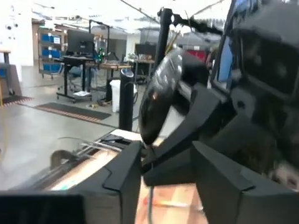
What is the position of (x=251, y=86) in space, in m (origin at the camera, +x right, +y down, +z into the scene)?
(0.070, -0.017, 0.138)

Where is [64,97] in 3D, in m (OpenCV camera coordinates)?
(-1.978, -0.340, 4.674)

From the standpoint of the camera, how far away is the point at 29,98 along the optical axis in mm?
4457

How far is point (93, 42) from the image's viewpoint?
14.393ft

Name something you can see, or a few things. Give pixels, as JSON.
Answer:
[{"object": "handover spoon", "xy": [159, 95]}]

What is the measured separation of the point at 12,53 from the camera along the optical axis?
177.66 inches

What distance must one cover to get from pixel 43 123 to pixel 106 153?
300.0 cm

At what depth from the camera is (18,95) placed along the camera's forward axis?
448.2cm

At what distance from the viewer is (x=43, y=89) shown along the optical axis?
5155mm

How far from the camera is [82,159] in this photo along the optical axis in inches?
22.26

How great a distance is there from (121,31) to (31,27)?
2257 mm

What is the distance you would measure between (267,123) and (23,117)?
3.82 meters

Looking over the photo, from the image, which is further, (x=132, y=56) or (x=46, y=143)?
(x=132, y=56)

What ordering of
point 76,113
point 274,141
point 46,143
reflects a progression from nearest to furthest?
point 274,141
point 46,143
point 76,113

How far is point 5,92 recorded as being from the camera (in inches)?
168.07

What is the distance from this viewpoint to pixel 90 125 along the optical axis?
3291 mm

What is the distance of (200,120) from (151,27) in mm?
5442

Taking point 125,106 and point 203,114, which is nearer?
point 203,114
